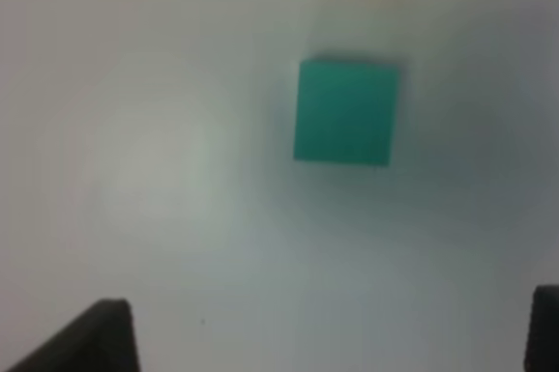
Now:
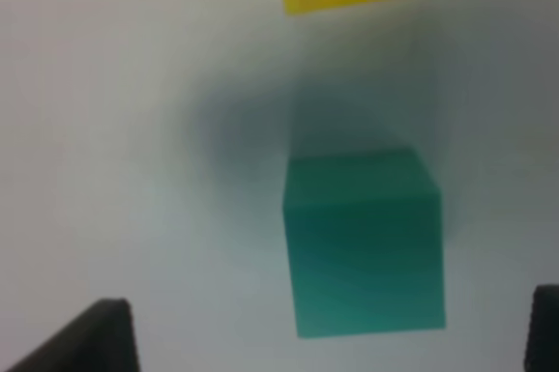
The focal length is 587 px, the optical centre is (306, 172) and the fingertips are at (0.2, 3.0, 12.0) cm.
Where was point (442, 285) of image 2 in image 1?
[388, 138]
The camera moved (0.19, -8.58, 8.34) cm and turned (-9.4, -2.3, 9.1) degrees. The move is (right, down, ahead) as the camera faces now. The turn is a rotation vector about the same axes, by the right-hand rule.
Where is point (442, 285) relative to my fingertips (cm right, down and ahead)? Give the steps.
Same point in image 1: (388, 138)
Lens distortion: small
Corrected for the turn = (388, 138) rotated by (9.4, 2.3, -9.1) degrees = (400, 24)
Shift in y = 24 - 285 = -261 px
Pixels from centre = 24 - 172 = -148 px
Depth = (focal length * move down - pixels from centre * move ahead) / shift = (587 * (-8.58) - (-148) * 8.34) / (-261) = (-5036.46 - (-1234.32)) / (-261) = -3802.14 / (-261) = 14.6 cm
Right of the camera = (x - centre x) * depth / focal length = (442 - 306) * 14.6 / 587 = 3.4 cm
Down from the camera = (y - centre y) * depth / focal length = (285 - 172) * 14.6 / 587 = 2.8 cm
Offset = (right, down, depth) - fingertips = (3.4, 2.8, 14.6) - (0.2, 3.0, 12.0) = (3.2, -0.2, 2.6) cm
Is that point where the fingertips would close? no
